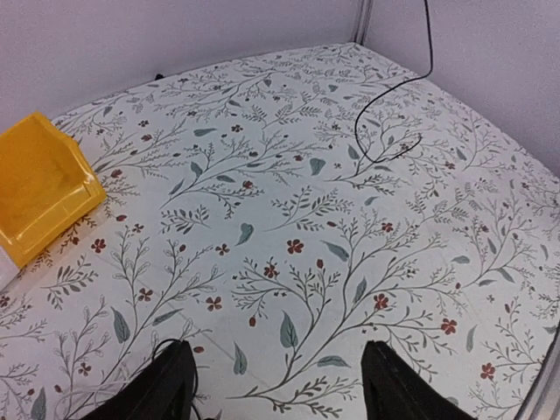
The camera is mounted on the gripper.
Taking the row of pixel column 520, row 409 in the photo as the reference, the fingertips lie above it.
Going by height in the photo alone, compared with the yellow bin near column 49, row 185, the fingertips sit lower.
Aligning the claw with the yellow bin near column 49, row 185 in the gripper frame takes 29 centimeters to the left and 2 centimeters down.
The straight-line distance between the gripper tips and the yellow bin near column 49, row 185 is 37 centimeters.
